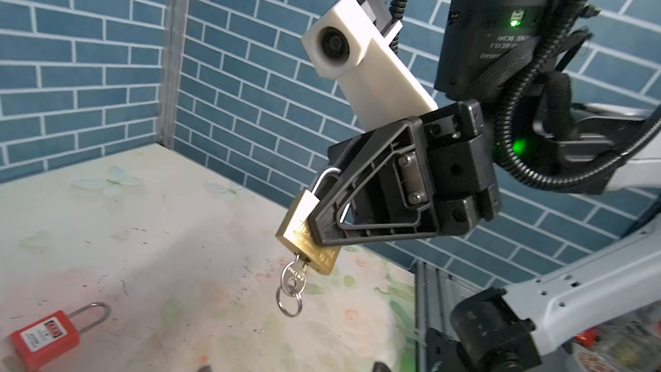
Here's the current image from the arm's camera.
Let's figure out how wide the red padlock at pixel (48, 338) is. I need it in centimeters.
4 centimeters
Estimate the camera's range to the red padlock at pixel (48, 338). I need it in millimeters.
306 millimeters
